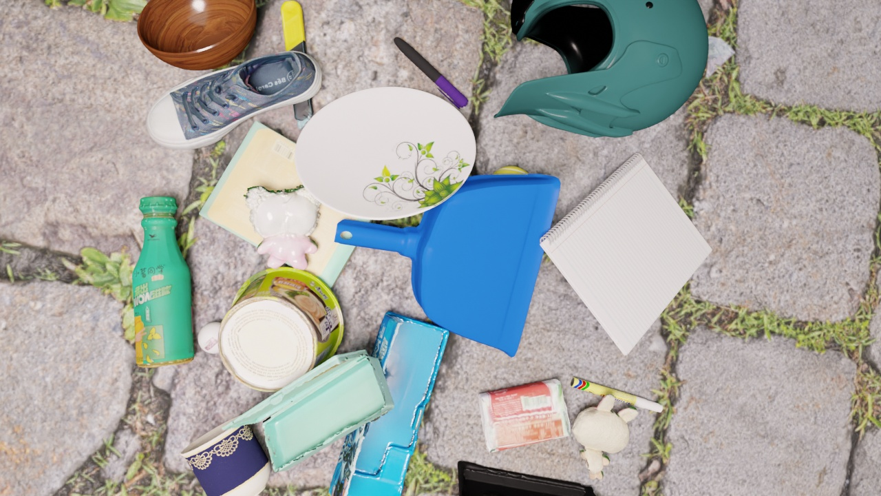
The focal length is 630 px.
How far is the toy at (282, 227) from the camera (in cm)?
78.1
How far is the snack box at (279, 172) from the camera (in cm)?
82.5
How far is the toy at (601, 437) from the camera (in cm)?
84.9
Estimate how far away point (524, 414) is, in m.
0.83
